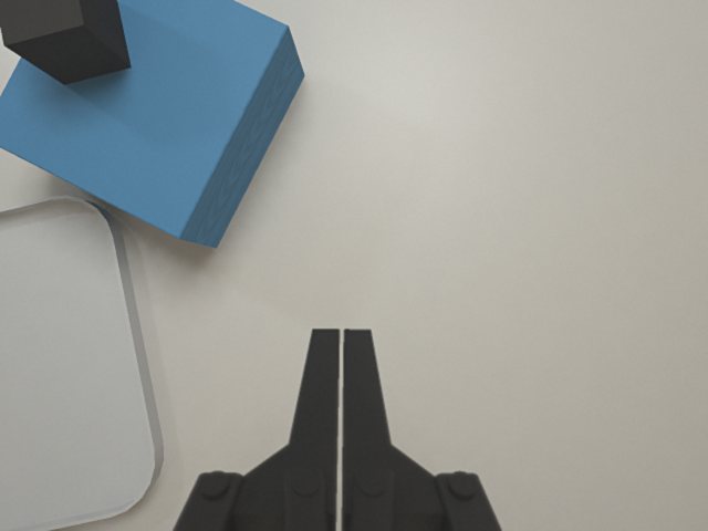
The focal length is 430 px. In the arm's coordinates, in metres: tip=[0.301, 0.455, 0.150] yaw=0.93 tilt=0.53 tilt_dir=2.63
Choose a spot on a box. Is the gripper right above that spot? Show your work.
Box: at (164, 114)
Spot straight below the gripper: (360, 312)
Gap right in the image ≈ -0.103 m
Gap up in the image ≈ 0.104 m
Image right, in the arm's axes = (cos(yaw), sin(yaw)) = (cos(0.93), sin(0.93)) = (0.598, 0.802)
Image up, in the arm's axes = (-sin(yaw), cos(yaw)) = (-0.802, 0.598)
Move = gap right * image right + gap up * image up = -0.103 * (0.598, 0.802) + 0.104 * (-0.802, 0.598) = (-0.145, -0.020) m
Goal = tip + move = (0.301, 0.455) + (-0.145, -0.020) = (0.156, 0.435) m
Distance to move = sqrt((-0.145)^2 + (-0.020)^2) = 0.146 m
Lined up (within 0.02 m)? 0.146 >= 0.02, so no
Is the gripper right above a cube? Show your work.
Cube: at (66, 37)
Spot straight below the gripper: (360, 312)
Gap right in the image ≈ -0.132 m
Gap up in the image ≈ 0.126 m
Image right, in the arm's axes = (cos(yaw), sin(yaw)) = (cos(0.93), sin(0.93)) = (0.598, 0.802)
Image up, in the arm's axes = (-sin(yaw), cos(yaw)) = (-0.802, 0.598)
Move = gap right * image right + gap up * image up = -0.132 * (0.598, 0.802) + 0.126 * (-0.802, 0.598) = (-0.180, -0.031) m
Goal = tip + move = (0.301, 0.455) + (-0.180, -0.031) = (0.121, 0.424) m
Distance to move = sqrt((-0.180)^2 + (-0.031)^2) = 0.183 m
Lined up (within 0.02 m)? 0.183 >= 0.02, so no
